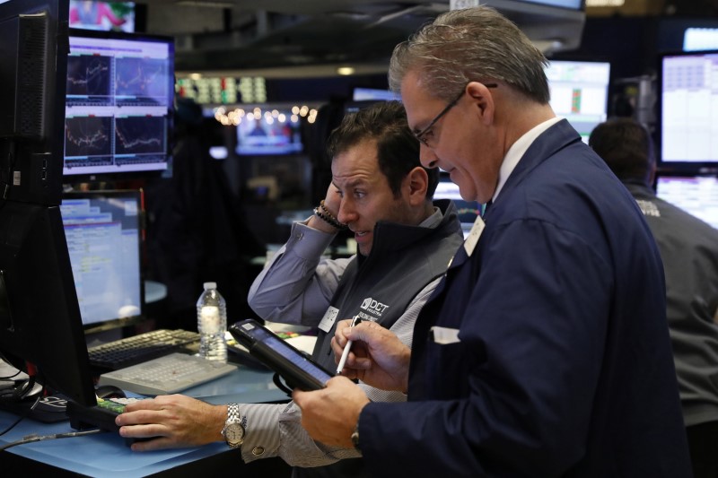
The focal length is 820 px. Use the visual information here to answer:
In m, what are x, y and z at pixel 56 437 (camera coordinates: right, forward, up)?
(-0.64, 1.73, -0.42)

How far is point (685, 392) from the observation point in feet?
7.75

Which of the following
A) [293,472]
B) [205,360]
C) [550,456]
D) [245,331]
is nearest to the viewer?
[550,456]

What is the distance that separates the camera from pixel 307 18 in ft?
16.9

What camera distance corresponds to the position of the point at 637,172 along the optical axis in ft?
9.18

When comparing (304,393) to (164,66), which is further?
(164,66)

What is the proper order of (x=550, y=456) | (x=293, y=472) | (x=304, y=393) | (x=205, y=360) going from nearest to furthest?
1. (x=550, y=456)
2. (x=304, y=393)
3. (x=293, y=472)
4. (x=205, y=360)

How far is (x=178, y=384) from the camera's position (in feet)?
6.82

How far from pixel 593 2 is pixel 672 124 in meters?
6.07

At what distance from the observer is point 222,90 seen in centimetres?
961

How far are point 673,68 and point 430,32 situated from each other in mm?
2386

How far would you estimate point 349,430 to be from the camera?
1235mm

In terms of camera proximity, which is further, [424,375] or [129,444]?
[129,444]

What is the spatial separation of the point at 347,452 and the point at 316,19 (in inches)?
153

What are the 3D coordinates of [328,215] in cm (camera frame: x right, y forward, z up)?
(-9, 233, 7)

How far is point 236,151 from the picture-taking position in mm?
10547

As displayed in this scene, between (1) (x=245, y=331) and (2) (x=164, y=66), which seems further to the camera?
(2) (x=164, y=66)

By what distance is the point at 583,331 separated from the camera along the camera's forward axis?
1.10m

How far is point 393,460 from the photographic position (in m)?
1.17

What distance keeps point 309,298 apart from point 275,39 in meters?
4.34

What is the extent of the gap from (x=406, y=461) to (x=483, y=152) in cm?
49

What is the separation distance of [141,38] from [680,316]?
181 cm

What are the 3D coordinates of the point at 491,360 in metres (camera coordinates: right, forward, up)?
(0.18, 1.09, -0.16)
